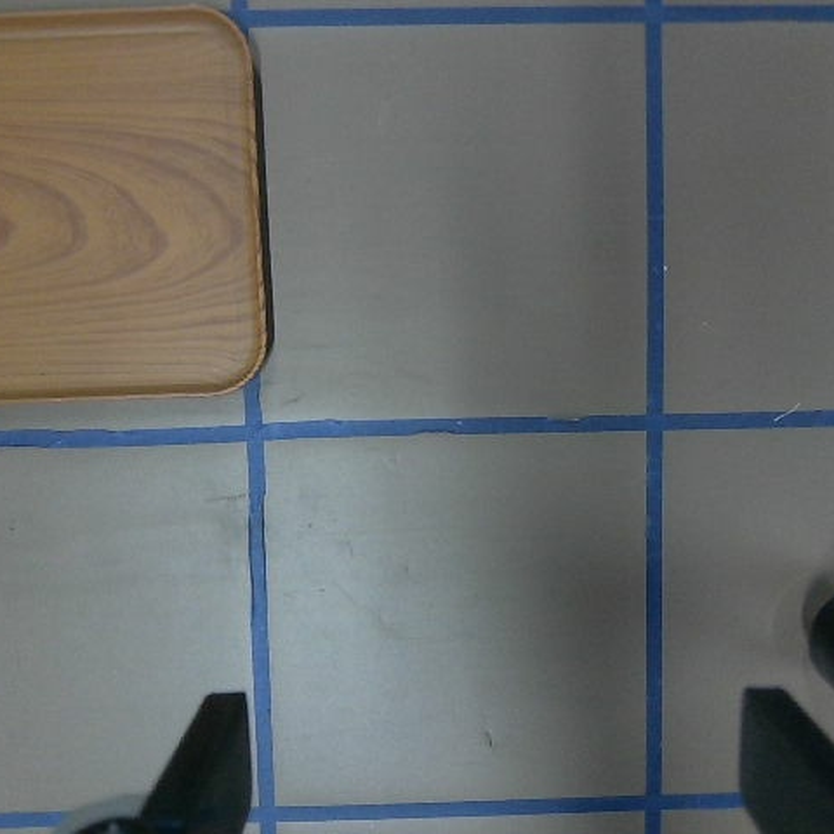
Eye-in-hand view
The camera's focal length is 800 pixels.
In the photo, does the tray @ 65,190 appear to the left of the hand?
Yes
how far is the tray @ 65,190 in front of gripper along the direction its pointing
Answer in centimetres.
32.7 cm
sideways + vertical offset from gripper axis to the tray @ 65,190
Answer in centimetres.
Left by 22.4 cm; up by 15.8 cm
